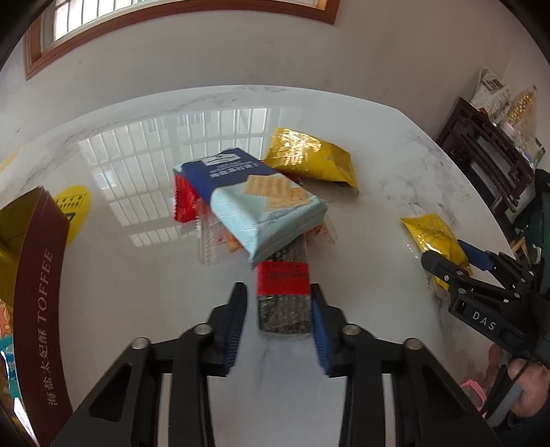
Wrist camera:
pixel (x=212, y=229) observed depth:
15.4 centimetres.
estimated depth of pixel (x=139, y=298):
11.8 centimetres.
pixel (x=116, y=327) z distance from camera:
10.2 centimetres.
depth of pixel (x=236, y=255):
14.9 centimetres.
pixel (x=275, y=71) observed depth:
84.4 centimetres.
